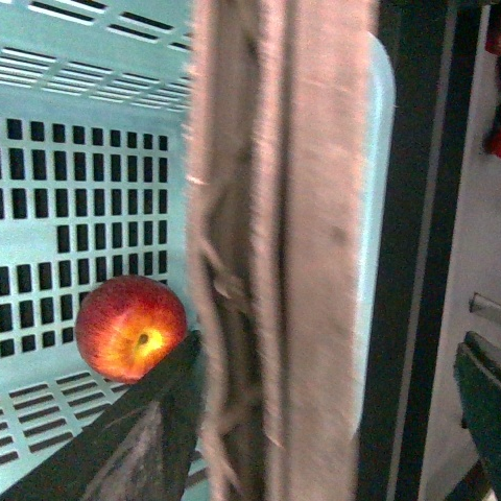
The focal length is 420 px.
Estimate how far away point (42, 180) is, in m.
0.29
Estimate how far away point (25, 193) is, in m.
0.29
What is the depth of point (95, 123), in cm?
31.2
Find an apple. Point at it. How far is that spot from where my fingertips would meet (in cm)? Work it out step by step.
Where the fingertips would meet: at (330, 342), depth ≈ 10.2 cm
Apple: at (130, 320), depth ≈ 29.9 cm
Ahead = object depth - fingertip depth = 29.9 - 10.2 = 19.7 cm
Right of the fingertips ≈ -12.6 cm
Down from the fingertips ≈ 2.6 cm
Straight-line distance = √(ahead² + right² + down²) = √(19.7² + (-12.6)² + 2.6²) = 23.5 cm
